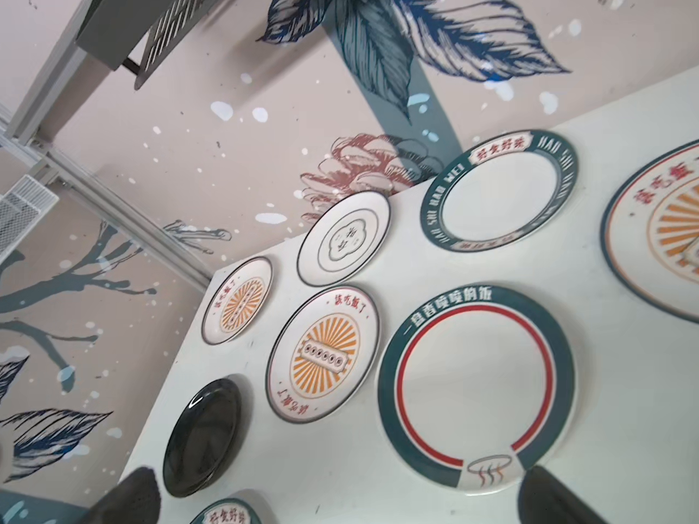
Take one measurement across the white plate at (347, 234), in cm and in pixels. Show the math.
Physical size ~ 18.0 cm
Edge pixels: (302, 280), (385, 197)
Size in pixels = sqrt((385 - 302)**2 + (280 - 197)**2) = 117 px
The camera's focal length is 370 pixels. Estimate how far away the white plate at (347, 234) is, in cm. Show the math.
Depth = focal length * physical size / size in pixels = 370 * 18.0 / 117 = 56.9 cm
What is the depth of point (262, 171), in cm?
63.2
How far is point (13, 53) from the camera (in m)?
0.55
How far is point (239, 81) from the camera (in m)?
0.52
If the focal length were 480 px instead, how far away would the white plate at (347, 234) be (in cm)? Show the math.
Depth = focal length * physical size / size in pixels = 480 * 18.0 / 117 = 73.8 cm
